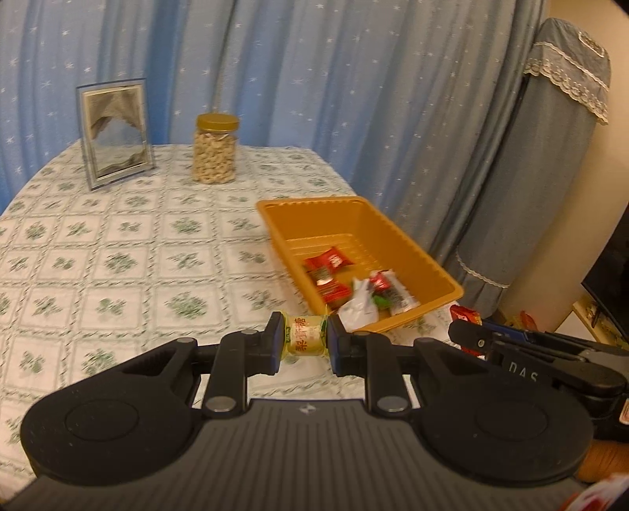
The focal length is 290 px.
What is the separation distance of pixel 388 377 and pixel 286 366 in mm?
251

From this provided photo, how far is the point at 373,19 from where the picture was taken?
29.78 inches

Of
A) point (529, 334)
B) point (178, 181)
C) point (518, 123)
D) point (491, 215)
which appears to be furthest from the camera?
point (491, 215)

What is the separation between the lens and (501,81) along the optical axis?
94.8 cm

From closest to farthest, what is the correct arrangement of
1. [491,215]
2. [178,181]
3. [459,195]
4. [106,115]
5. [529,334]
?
[529,334]
[106,115]
[178,181]
[491,215]
[459,195]

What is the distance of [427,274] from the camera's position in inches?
16.02

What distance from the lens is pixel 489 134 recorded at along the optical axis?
1.093m

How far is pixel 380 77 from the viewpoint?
0.907 m

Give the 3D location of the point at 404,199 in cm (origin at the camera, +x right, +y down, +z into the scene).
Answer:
(47.2, -24.2, 136.3)

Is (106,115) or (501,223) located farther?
(501,223)

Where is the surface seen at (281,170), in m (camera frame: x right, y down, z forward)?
(-0.065, -0.196, 0.719)

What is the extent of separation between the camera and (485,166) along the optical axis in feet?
3.770

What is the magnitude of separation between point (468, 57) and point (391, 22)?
1.433ft

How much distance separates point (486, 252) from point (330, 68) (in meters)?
1.041

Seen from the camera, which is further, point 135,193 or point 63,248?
point 135,193

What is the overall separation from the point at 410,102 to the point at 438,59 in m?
0.253

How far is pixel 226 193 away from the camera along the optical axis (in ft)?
1.884

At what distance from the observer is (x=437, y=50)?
0.852 metres

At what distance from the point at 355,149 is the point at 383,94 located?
24.5 centimetres

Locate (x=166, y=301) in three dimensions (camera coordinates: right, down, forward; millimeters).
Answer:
(-176, 66, 336)

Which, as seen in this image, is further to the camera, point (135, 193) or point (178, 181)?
point (178, 181)

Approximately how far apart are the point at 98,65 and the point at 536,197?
1.662 m

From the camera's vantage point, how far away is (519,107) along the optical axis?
94.9 centimetres
